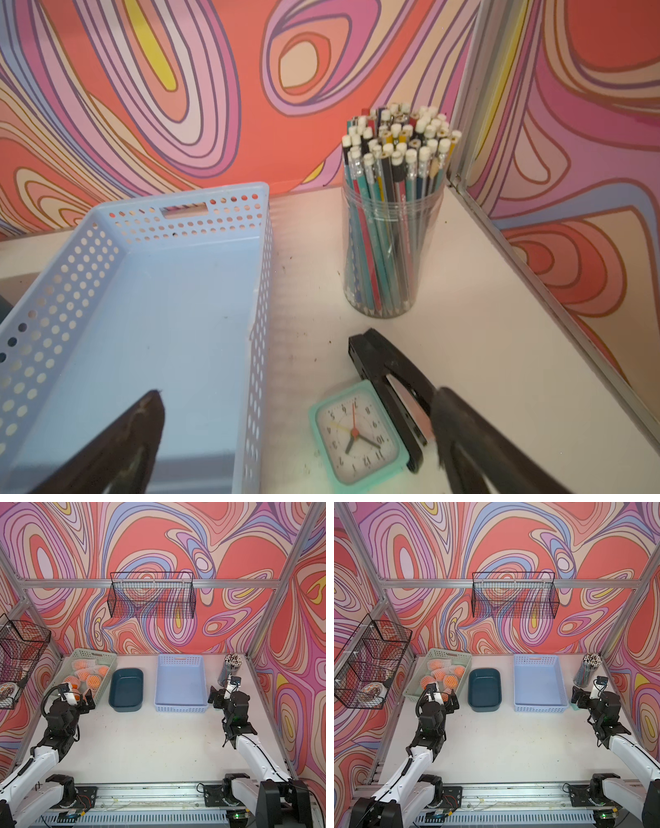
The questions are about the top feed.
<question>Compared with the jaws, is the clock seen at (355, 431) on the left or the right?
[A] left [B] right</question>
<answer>B</answer>
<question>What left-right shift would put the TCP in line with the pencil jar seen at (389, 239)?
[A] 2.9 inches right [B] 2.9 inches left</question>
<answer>A</answer>
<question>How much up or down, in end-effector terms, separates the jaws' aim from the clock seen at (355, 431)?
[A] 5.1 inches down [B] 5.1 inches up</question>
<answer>A</answer>
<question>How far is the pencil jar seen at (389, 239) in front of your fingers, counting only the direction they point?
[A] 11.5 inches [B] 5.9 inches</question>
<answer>B</answer>
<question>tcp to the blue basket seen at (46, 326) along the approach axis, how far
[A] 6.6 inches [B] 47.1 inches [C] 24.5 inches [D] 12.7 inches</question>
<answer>A</answer>
